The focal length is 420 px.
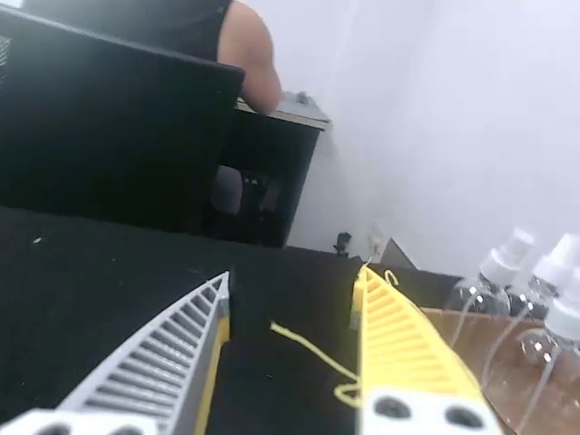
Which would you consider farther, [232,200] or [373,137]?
[373,137]

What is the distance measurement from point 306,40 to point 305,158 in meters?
0.46

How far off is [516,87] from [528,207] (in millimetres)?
288

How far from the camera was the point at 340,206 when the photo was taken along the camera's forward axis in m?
1.74

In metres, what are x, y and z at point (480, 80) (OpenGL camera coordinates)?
(0.490, 0.352, -1.091)

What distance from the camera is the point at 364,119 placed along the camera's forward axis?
1602 millimetres

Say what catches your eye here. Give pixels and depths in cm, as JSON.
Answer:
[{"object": "large black panel", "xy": [105, 126], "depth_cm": 66.5}, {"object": "plain white wall", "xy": [457, 108], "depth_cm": 116.7}, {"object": "dark desk", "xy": [286, 154], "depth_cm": 166.5}]

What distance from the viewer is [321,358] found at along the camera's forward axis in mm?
351

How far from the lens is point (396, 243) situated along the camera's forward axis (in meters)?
1.40

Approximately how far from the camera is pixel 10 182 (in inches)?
26.97

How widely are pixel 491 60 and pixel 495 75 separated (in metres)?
0.05

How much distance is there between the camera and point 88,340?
303 mm

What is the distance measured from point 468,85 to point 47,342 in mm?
1151

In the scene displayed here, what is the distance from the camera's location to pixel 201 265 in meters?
0.43

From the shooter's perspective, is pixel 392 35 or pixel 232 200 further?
pixel 392 35

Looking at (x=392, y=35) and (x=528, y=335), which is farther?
(x=392, y=35)

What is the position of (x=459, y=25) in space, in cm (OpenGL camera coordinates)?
(48.2, 54.7, -120.4)

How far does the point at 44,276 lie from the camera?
14.02 inches
